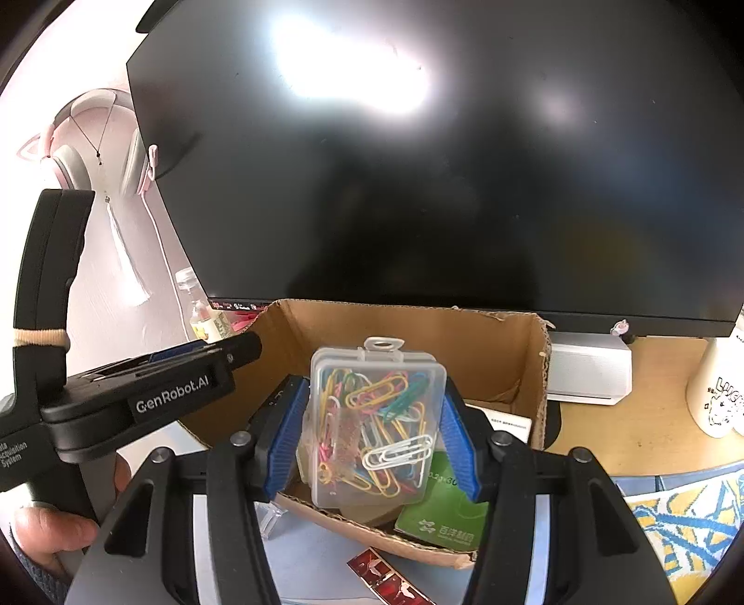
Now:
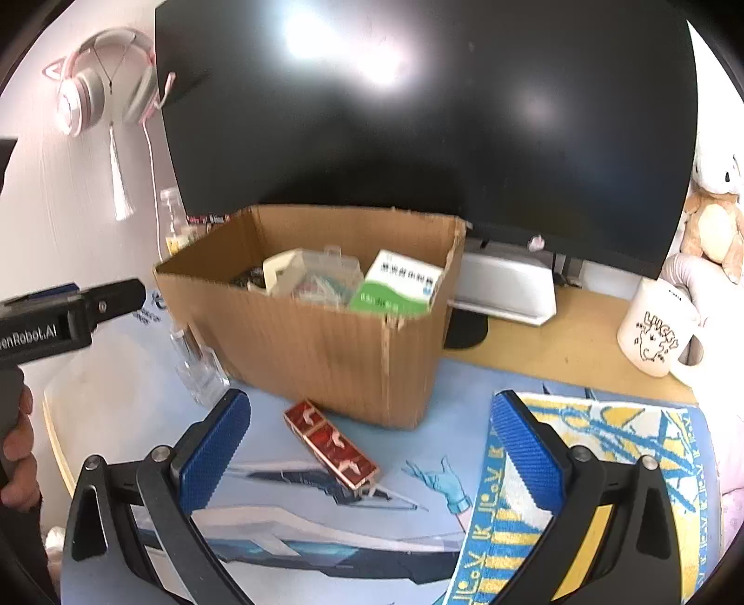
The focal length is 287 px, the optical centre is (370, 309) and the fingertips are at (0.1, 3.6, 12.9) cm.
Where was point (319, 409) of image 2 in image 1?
[385, 558]
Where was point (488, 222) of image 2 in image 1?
[561, 310]
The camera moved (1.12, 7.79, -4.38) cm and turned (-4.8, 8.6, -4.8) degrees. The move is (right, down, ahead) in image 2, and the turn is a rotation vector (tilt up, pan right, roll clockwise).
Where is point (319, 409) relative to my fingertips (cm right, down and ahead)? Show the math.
Same point in image 1: (385, 558)
Lens distortion: too large to triangulate
Estimated depth ≈ 20.2 cm
Right of the camera ≈ -3.8 cm
Down from the camera ≈ 7.4 cm
From the fingertips = (right, down, depth) − fingertips = (-3.8, 7.4, 20.2) − (0.1, 3.6, 12.9) = (-3.9, 3.8, 7.3) cm
If I closed now, would that point be between the fingertips? no
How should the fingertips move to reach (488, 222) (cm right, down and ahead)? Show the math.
Same point in image 1: (561, 310)
Lens distortion: too large to triangulate
Estimated depth ≈ 24.1 cm
Right of the camera ≈ 10.9 cm
Down from the camera ≈ -8.1 cm
From the fingertips = (right, down, depth) − fingertips = (10.9, -8.1, 24.1) − (0.1, 3.6, 12.9) = (10.8, -11.7, 11.2) cm
If I closed now, would that point be between the fingertips? no
